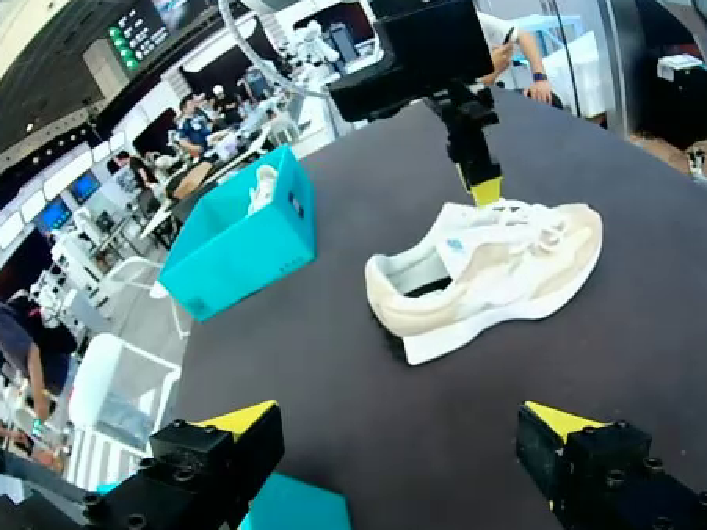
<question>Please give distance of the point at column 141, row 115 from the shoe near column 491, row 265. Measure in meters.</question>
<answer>7.287</answer>
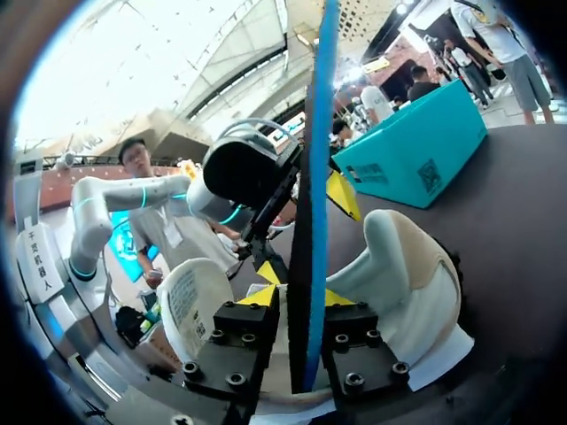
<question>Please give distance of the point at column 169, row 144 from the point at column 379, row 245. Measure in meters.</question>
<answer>6.432</answer>
